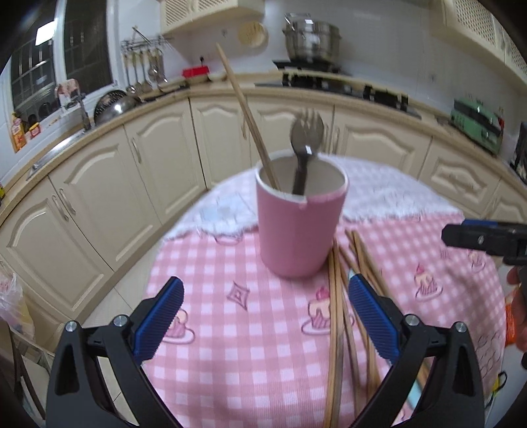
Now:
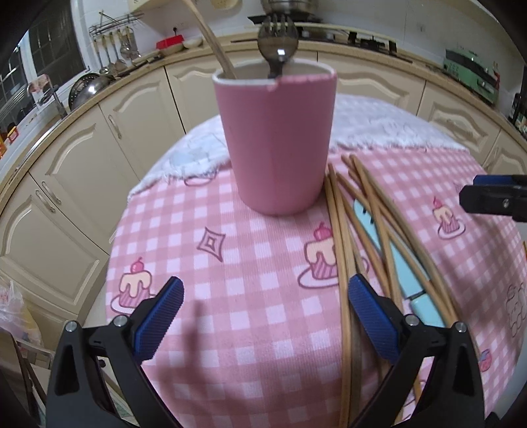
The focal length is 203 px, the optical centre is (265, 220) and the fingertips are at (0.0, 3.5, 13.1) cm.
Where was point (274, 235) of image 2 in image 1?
[287, 293]
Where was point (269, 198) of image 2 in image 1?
[286, 266]
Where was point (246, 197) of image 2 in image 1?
[267, 261]
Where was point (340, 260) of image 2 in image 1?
[333, 317]
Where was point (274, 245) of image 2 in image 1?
[286, 301]
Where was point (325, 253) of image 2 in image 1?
[323, 309]
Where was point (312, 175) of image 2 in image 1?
[320, 254]
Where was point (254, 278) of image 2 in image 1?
[270, 324]
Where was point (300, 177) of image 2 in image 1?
[312, 256]
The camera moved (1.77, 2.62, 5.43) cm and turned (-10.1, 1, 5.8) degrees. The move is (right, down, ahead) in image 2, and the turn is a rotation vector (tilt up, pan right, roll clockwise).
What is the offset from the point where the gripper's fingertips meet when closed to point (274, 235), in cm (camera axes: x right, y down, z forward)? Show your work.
In image 1: (287, 293)
Lens distortion: too large to triangulate
Depth by eye ~ 15.9 cm
Right of the camera = (x - centre x) * depth / focal length = (274 - 265) * 15.9 / 203 = 0.7 cm
Down from the camera = (y - centre y) * depth / focal length = (235 - 220) * 15.9 / 203 = 1.2 cm
From the fingertips = (right, down, depth) - fingertips = (0.7, 1.2, 15.9) - (0.0, 3.5, 13.1) = (0.7, -2.3, 2.8) cm
Would closing now pinch that exact spot? no
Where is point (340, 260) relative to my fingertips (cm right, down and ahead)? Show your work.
In image 1: (333, 317)
Lens distortion: too large to triangulate
Depth by eye ~ 13.8 cm
Right of the camera ~ 5.4 cm
Down from the camera ~ 2.9 cm
From the fingertips = (right, down, depth) - fingertips = (5.4, 2.9, 13.8) - (0.0, 3.5, 13.1) = (5.4, -0.6, 0.7) cm
Would closing now pinch that exact spot? no
